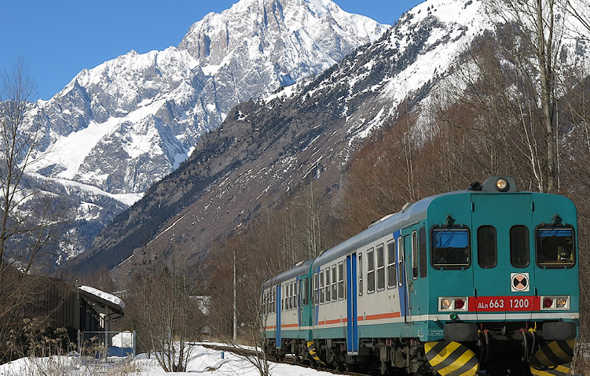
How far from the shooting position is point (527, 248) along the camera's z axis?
15.1 metres

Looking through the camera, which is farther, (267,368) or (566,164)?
(566,164)

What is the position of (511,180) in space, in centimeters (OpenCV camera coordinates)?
(389, -13, 1552)

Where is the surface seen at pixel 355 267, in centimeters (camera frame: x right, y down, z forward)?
(143, 188, 2050)

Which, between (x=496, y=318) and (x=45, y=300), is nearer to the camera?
(x=496, y=318)

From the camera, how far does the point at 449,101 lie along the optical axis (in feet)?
132

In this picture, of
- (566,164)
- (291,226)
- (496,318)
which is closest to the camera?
(496,318)

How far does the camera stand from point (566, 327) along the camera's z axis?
14.5 m

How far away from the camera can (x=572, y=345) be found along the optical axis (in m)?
14.9

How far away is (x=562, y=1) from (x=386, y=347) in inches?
516

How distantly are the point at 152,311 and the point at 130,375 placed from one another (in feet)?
36.1

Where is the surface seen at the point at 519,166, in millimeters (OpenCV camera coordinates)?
(8359, -803, 32235)

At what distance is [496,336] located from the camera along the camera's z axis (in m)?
14.5

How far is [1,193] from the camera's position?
40491 millimetres

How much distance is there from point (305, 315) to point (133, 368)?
5.68 m

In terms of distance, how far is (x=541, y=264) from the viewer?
15.0m

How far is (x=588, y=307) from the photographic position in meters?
24.5

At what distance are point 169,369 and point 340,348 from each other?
10.8 meters

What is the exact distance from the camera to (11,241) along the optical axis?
141 ft

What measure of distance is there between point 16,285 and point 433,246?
1011 inches

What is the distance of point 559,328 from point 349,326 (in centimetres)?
759

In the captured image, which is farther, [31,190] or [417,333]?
[31,190]

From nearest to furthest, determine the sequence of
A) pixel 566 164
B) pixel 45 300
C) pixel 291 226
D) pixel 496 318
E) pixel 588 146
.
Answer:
pixel 496 318
pixel 588 146
pixel 566 164
pixel 45 300
pixel 291 226
